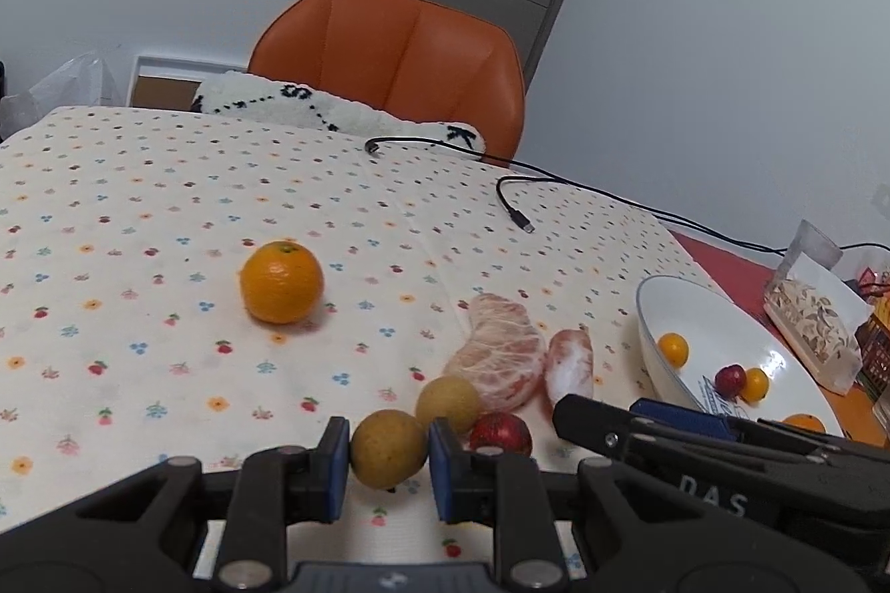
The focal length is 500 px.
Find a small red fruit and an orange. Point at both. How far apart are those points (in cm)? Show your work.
Small red fruit: at (501, 433), depth ≈ 18.5 cm
Orange: at (282, 282), depth ≈ 21.4 cm
Gap in the image plane ≈ 10.8 cm
Depth gap = 21.4 − 18.5 = 2.9 cm
Distance = √(gap in the image plane² + depth gap²) = √(10.8² + 2.9²) = 11.2 cm
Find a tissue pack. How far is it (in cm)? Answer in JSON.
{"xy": [812, 320], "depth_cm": 41.6}
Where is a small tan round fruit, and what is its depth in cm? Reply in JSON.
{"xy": [388, 447], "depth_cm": 14.1}
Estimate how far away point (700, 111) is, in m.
0.987
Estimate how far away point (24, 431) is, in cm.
13.9
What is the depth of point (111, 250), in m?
0.232
